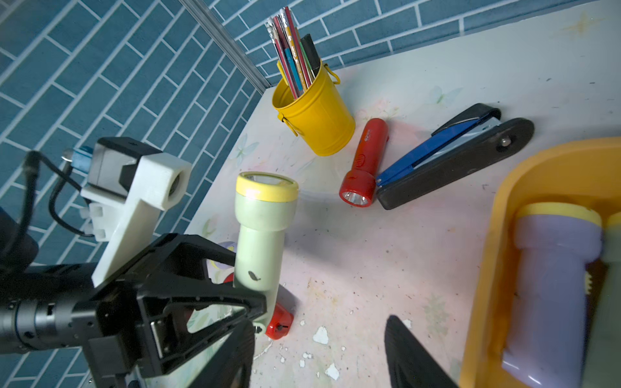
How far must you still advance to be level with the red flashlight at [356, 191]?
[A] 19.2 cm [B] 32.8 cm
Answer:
A
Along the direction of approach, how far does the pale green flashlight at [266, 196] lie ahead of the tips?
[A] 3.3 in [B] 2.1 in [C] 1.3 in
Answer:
A
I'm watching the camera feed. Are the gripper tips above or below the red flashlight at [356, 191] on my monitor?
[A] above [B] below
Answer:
B
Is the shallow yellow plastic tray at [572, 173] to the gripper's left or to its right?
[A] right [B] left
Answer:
A
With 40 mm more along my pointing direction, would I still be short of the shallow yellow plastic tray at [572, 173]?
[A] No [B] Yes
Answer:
B
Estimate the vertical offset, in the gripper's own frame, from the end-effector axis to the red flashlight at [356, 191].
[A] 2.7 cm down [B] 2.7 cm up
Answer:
A
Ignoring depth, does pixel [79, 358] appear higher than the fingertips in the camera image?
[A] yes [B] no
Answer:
B
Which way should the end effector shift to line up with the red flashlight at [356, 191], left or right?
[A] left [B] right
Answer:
B
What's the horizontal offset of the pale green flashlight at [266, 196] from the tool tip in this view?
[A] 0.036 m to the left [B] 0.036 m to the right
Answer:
A
